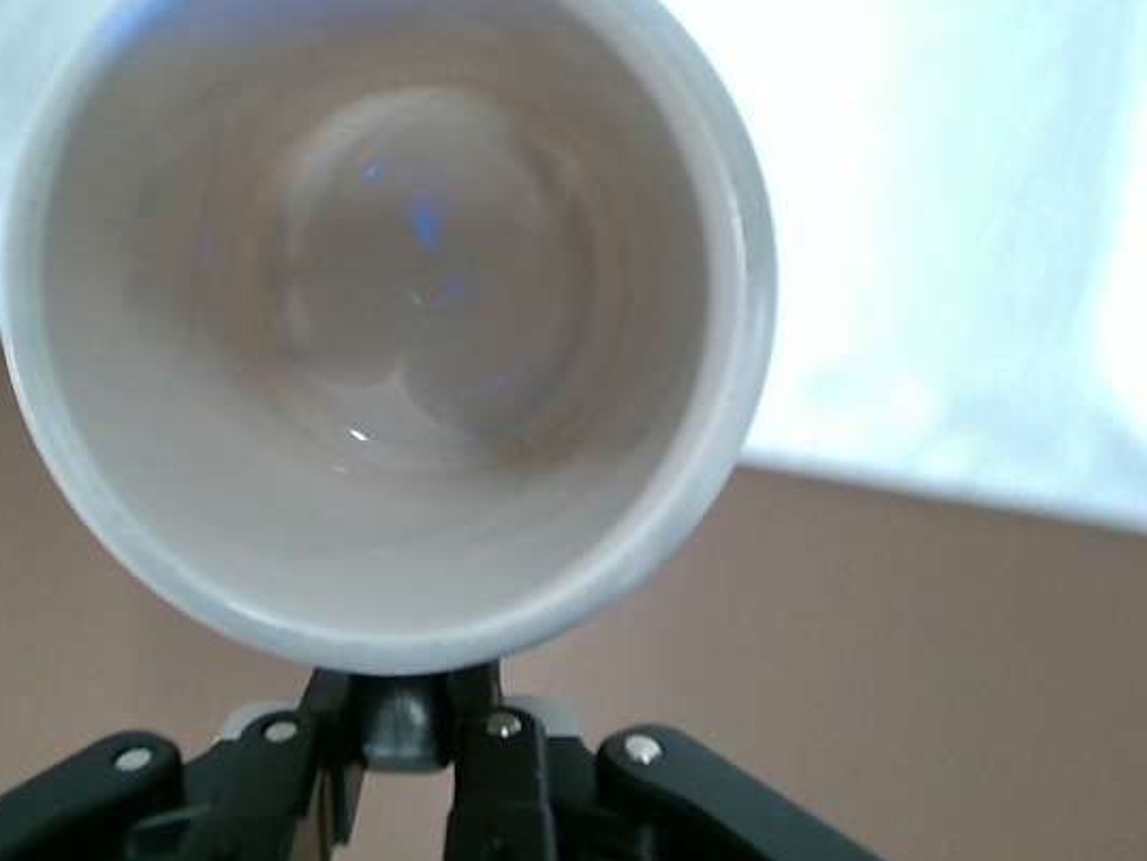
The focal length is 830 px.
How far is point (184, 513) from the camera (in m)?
0.117
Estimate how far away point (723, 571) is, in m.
0.240
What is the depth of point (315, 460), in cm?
16.6
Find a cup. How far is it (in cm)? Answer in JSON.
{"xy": [389, 291], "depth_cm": 18.8}
